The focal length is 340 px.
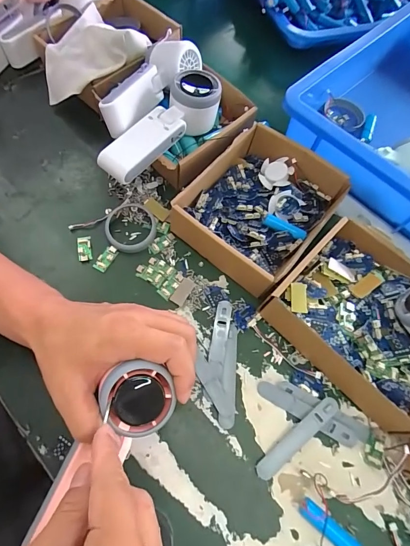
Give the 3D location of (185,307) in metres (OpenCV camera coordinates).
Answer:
(-0.023, 0.036, 0.359)

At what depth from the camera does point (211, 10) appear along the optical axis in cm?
64.4

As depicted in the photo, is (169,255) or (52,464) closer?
(52,464)

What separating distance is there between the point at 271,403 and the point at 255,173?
0.265 m

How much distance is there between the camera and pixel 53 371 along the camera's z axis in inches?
10.02

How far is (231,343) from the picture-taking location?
1.139 feet

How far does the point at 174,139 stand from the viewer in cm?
37.4

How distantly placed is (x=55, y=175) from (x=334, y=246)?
0.349 meters

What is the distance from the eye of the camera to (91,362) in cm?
25.5

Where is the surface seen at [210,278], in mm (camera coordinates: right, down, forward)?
(5, 5, 381)

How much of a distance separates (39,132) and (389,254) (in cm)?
45.8

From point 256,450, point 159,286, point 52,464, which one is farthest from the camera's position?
point 159,286

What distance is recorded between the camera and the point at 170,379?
26.3 cm

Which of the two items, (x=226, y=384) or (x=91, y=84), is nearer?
(x=226, y=384)

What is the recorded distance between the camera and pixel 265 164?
16.63 inches

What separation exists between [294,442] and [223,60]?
65.2 cm

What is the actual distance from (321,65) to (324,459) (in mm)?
448

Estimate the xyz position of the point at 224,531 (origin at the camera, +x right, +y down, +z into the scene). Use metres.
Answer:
(0.014, 0.210, 0.288)

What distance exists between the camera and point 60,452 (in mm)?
289

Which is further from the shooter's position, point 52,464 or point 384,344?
point 384,344

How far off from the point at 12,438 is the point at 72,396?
244mm

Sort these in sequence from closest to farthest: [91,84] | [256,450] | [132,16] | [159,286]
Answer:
[256,450] < [159,286] < [91,84] < [132,16]

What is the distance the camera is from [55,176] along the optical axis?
1.345 ft
